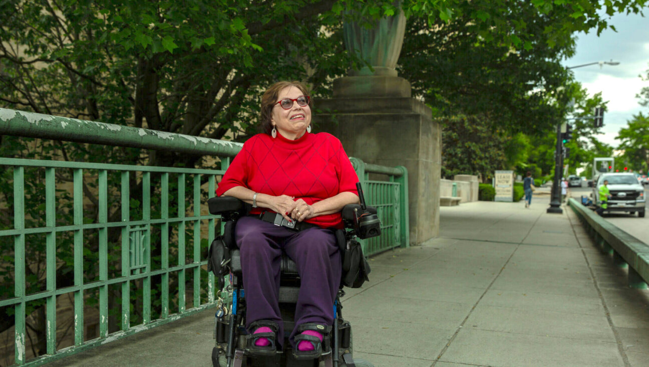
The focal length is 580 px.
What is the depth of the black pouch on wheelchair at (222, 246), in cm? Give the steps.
Edges: (231, 221), (218, 277)
Physical span ≈ 28.6 cm
Span in the image = sqrt((231 - 218)^2 + (277 - 221)^2) = 57 px
Distance = focal length * physical span / span in the image = 580 * 28.6 / 57 = 291.0 cm
